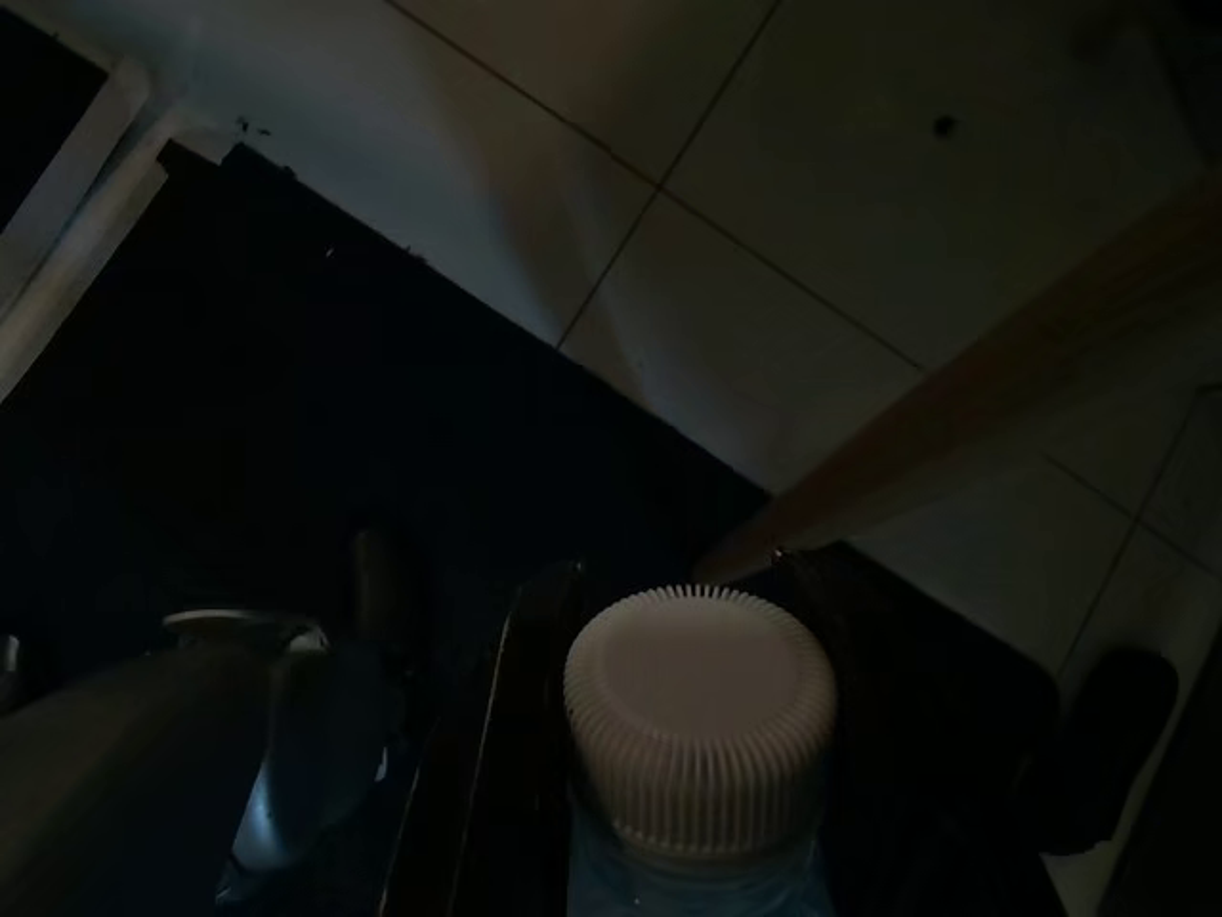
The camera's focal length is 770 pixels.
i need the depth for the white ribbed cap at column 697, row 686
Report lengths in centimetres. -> 7.1 centimetres
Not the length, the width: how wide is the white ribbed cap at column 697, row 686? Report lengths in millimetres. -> 24 millimetres
